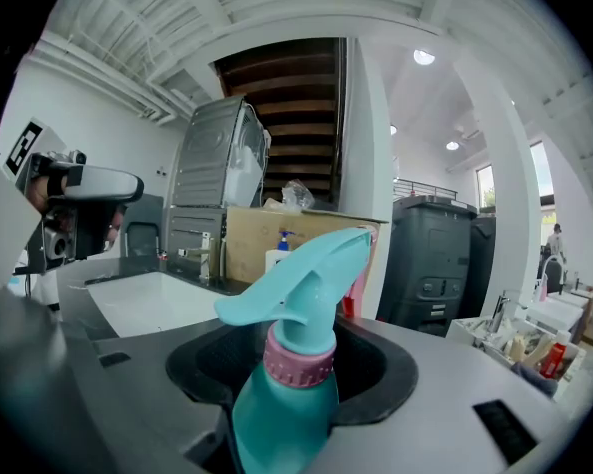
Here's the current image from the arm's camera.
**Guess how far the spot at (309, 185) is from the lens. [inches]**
about 85.2in

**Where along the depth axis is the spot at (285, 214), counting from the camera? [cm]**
about 44.7cm

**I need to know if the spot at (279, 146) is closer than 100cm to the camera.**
no

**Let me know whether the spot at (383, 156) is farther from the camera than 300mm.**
yes

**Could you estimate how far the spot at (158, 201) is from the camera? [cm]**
about 169.8cm

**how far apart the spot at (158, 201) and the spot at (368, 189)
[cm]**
about 256.6cm

